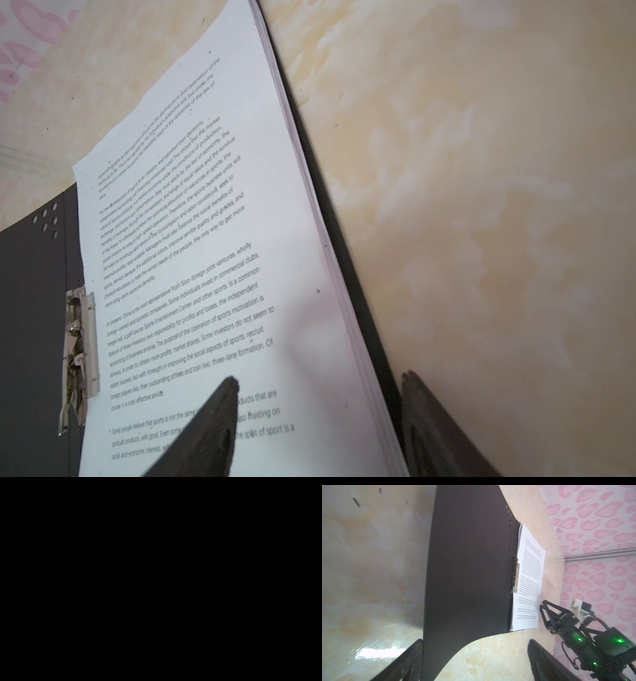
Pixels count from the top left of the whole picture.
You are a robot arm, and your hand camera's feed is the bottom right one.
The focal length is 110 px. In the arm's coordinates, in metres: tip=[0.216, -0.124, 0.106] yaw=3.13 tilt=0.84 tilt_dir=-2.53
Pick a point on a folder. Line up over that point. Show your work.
Folder: at (466, 569)
Going straight down, the gripper lands at: (430, 618)
Error right in the image ≈ 0.054 m
Error up in the image ≈ 0.070 m
Image right, in the arm's axes = (cos(yaw), sin(yaw)) = (cos(3.13), sin(3.13)) = (-1.000, 0.012)
Image up, in the arm's axes = (-sin(yaw), cos(yaw)) = (-0.012, -1.000)
Move = error right × image right + error up × image up = 0.054 × (-1.000, 0.012) + 0.070 × (-0.012, -1.000) = (-0.055, -0.069) m
Target = tip + move = (0.216, -0.124) + (-0.055, -0.069) = (0.161, -0.193) m
Distance to move = √((-0.055)² + (-0.069)²) = 0.088 m
Lined up to begin with (within 0.02 m)? 0.088 ≥ 0.02, so no
